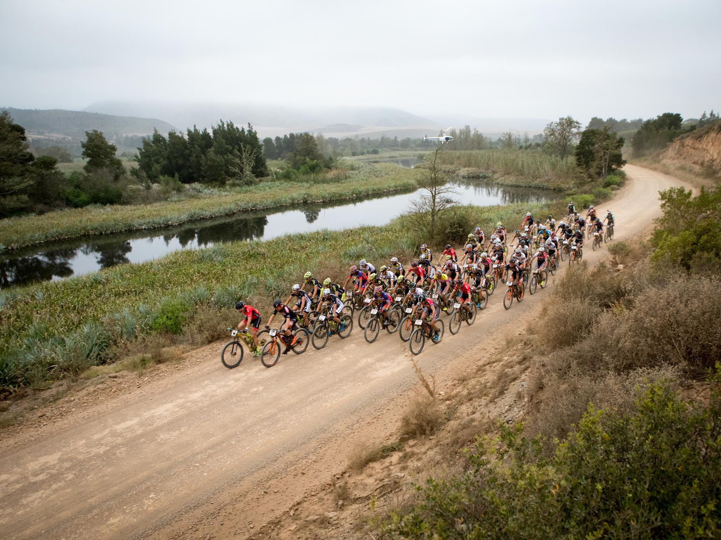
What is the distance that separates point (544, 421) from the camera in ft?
18.7

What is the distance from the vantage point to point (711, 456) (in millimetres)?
3388

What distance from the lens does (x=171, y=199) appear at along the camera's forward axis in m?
56.4

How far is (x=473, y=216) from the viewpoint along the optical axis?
28.5m

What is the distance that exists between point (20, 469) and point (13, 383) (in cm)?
388

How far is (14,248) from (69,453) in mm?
34780

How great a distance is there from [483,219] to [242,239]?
20.8 metres

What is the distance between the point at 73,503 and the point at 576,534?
758 cm

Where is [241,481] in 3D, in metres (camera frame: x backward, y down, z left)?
(-7.12, 3.70, 2.06)

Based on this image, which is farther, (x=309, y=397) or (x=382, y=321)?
(x=382, y=321)

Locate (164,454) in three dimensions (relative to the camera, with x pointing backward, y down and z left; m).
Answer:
(-7.83, 3.53, 3.73)

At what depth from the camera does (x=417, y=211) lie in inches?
1007

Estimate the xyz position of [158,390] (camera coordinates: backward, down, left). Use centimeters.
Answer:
(-1017, 298, 497)

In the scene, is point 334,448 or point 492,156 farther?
point 492,156

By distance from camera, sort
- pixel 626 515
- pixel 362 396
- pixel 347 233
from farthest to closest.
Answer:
pixel 347 233 → pixel 362 396 → pixel 626 515

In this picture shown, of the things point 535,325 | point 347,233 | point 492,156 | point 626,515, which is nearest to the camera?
point 626,515

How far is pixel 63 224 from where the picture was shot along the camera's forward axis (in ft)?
126

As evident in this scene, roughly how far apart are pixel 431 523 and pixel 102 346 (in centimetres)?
1204

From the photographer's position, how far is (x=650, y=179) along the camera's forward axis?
42.8m

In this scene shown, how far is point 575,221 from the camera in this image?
19.6 meters

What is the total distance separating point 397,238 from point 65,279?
19268 millimetres

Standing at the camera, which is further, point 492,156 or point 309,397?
point 492,156

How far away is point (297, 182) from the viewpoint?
74512mm
